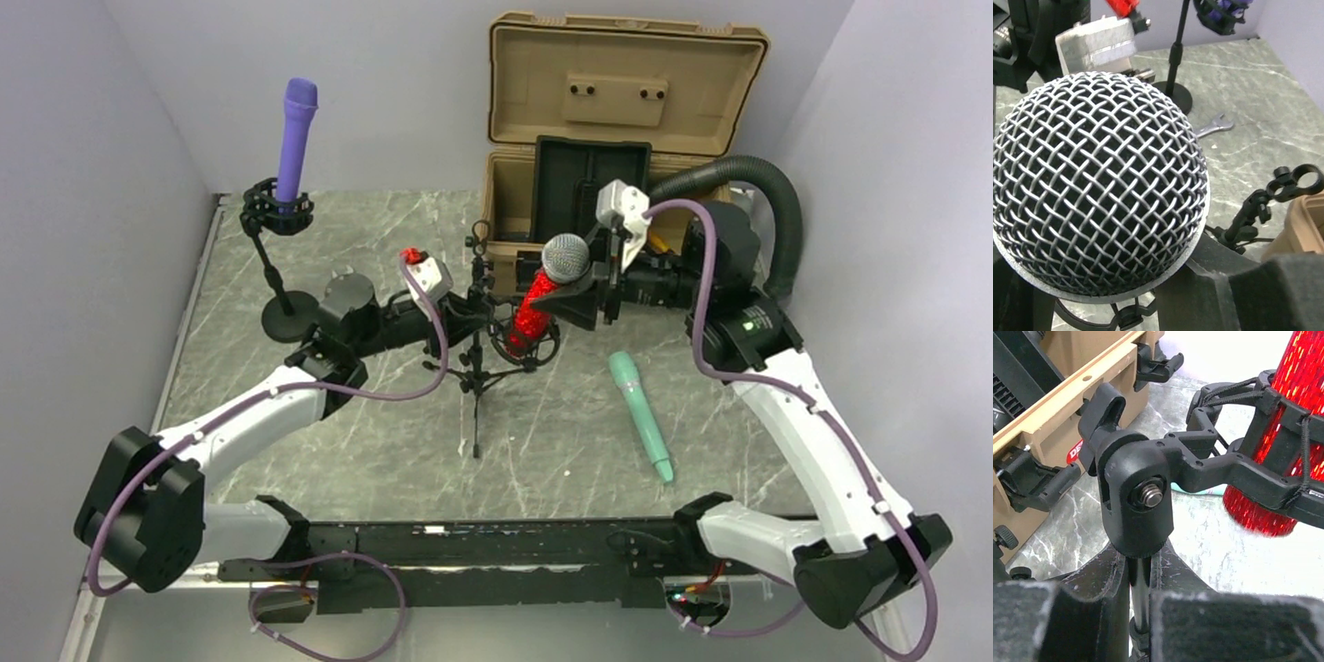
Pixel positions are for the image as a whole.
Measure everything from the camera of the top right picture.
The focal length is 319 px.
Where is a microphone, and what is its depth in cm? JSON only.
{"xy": [1096, 184], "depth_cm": 6.3}
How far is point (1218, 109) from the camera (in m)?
0.701
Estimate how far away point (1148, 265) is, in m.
0.071
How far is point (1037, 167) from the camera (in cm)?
6.7
